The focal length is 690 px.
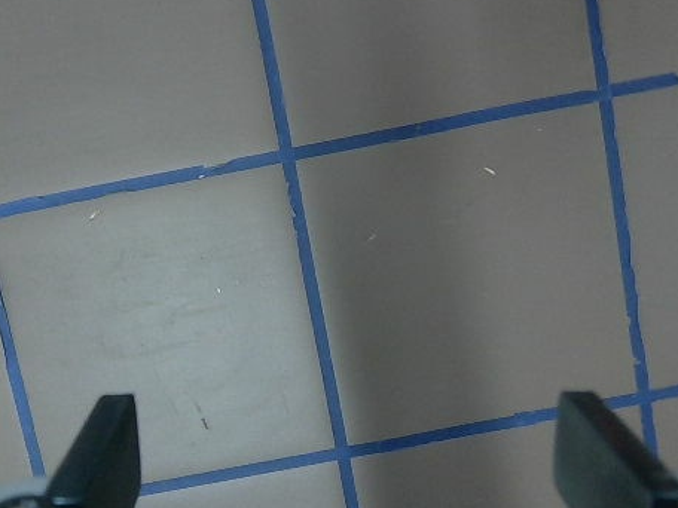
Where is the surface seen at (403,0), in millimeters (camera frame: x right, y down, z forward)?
(48, -191, 520)

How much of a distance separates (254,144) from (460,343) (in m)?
0.221

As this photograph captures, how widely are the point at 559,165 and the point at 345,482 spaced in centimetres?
29.7

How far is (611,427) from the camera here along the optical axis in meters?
0.125

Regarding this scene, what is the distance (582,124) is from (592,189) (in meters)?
0.051

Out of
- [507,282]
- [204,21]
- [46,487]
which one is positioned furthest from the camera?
[507,282]

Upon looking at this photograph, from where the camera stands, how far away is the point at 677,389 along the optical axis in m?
0.559

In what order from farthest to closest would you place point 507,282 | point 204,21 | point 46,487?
point 507,282 > point 204,21 > point 46,487

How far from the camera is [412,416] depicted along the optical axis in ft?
1.795

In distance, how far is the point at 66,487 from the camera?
0.105m

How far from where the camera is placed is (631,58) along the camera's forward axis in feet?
1.765

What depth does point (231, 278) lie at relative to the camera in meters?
0.529

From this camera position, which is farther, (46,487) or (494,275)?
(494,275)

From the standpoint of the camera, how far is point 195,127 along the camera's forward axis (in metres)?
0.517

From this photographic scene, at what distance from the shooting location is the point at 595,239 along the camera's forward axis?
0.546 metres

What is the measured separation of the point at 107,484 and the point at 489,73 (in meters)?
0.476

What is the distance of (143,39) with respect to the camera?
508 millimetres

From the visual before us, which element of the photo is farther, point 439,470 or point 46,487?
point 439,470

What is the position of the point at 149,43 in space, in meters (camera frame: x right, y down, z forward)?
(-0.143, -0.159, 0.509)

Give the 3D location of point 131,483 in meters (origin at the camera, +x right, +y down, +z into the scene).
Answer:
(-0.039, 0.044, 0.129)

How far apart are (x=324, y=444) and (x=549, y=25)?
0.364 m

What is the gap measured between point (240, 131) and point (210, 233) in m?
0.082
